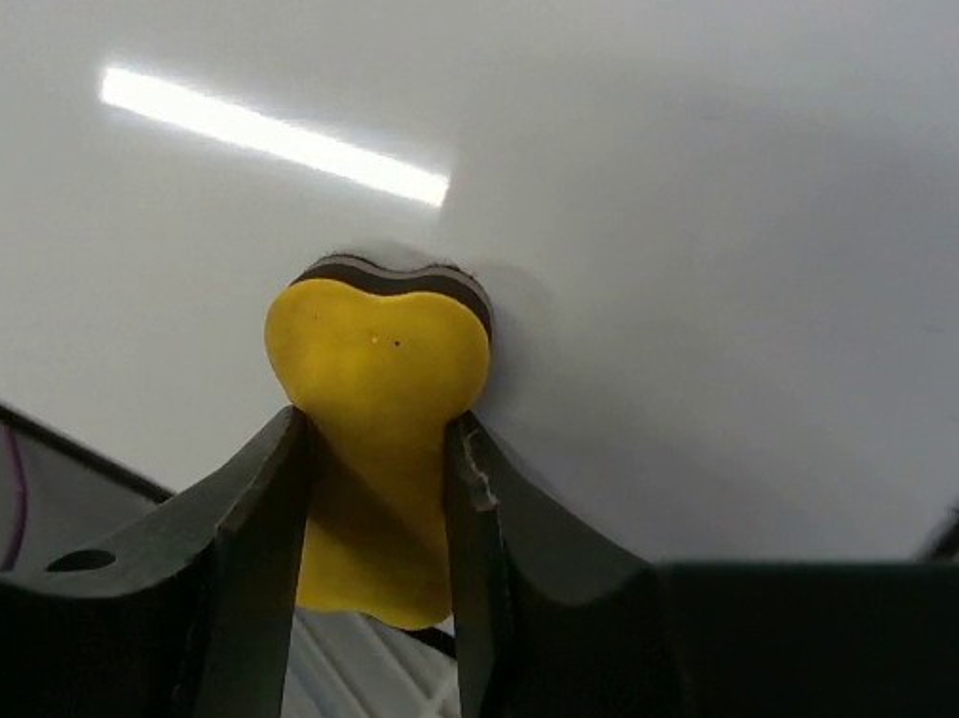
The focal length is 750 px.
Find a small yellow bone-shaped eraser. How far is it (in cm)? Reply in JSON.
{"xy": [376, 348], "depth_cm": 12.9}
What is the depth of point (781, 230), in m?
0.156
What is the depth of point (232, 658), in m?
0.073
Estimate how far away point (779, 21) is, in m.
0.153
